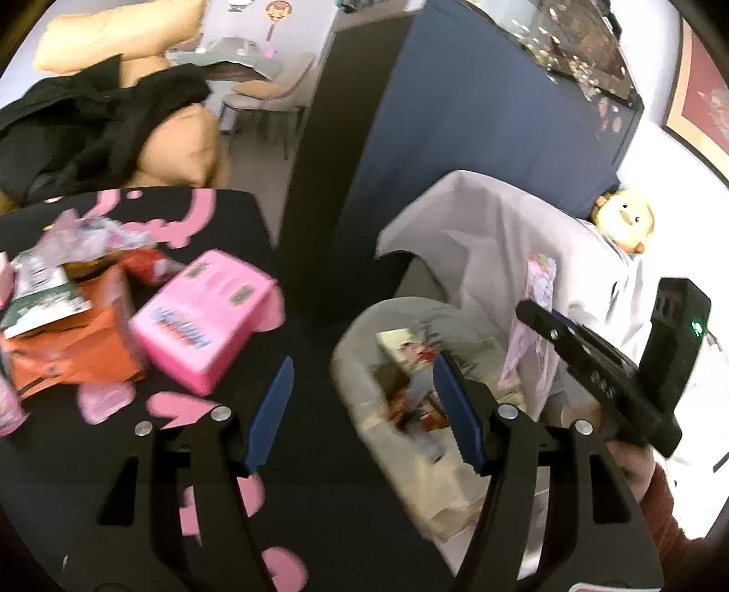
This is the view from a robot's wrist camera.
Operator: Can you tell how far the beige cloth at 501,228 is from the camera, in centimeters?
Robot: 34.7
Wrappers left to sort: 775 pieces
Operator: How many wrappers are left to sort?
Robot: There are 775 pieces left to sort.
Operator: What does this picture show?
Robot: It shows a hand-held gripper holding a crumpled wrapper over a lined bin, beside a black table with more wrappers and a pink box.
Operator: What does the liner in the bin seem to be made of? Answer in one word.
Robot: Plastic
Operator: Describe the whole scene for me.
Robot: A black surface with pink shapes on it holds a pink box and a pile of crumpled wrappers. Next to it is a lined bin with rubbish inside, and a black gripper held by a person is holding a crumpled wrapper over the bin. Behind are tan cushions with a black cloth on them, a chair, and a pale cloth with a yellow toy nearby.
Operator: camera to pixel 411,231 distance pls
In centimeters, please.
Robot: 48.9
